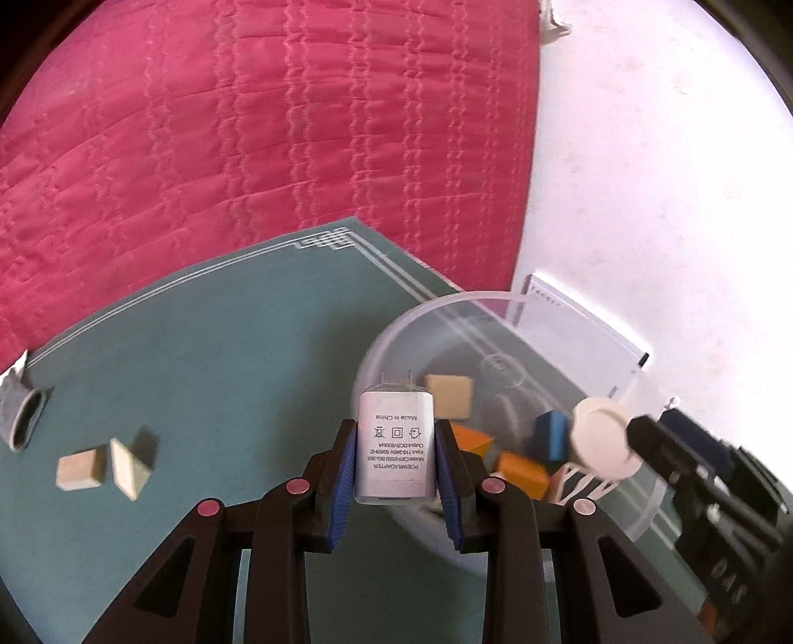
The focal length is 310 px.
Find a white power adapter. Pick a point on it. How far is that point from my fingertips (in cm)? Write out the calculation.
Where the fingertips would meet: pixel (397, 427), depth ~ 13.1 cm
White power adapter: pixel (395, 446), depth ~ 10.7 cm
Forward = object depth - fingertip depth = 10.7 - 13.1 = -2.4 cm
Right of the fingertips ~ -0.1 cm
Down from the fingertips ~ 0.1 cm
Straight-line distance = sqrt(forward**2 + right**2 + down**2) = sqrt((-2.4)**2 + (-0.1)**2 + 0.1**2) = 2.4 cm
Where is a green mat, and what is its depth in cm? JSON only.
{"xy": [223, 372], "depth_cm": 22.9}
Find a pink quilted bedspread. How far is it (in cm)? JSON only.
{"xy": [248, 124], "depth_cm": 30.0}
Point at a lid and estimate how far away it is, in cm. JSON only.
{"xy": [602, 441], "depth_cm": 16.5}
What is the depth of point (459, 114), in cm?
45.0
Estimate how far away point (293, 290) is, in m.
0.32
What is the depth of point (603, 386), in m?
0.22
